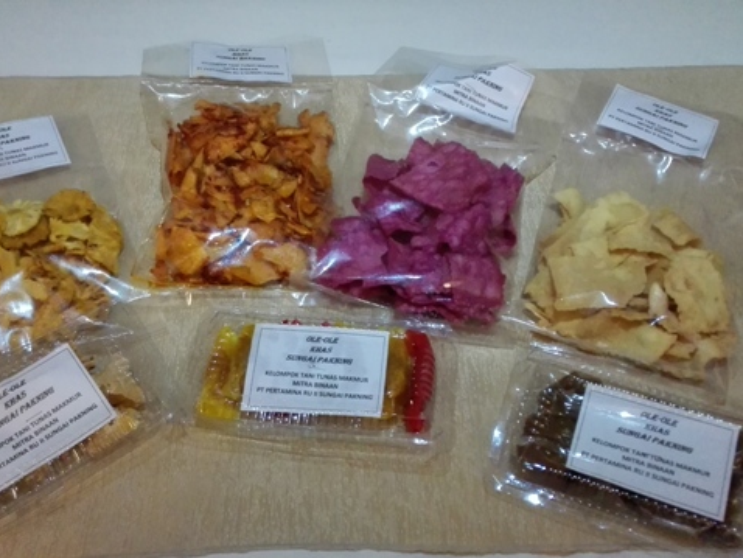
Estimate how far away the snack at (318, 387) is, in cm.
43.6
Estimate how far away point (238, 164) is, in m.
0.515
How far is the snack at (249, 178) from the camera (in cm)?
53.7
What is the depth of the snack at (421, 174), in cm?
52.3
